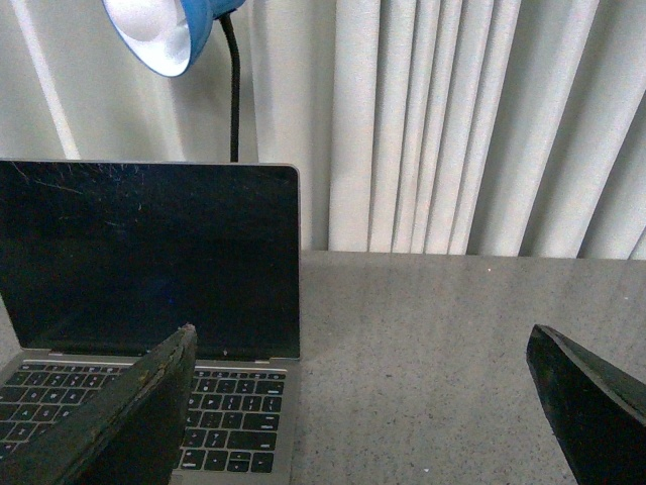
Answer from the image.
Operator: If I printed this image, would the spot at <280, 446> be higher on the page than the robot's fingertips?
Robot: no
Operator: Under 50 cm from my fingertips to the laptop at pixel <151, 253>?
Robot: yes
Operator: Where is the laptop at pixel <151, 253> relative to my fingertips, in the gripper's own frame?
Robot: left 17.0 cm, down 12.3 cm, forward 24.6 cm
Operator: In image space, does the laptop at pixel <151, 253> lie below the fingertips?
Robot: no
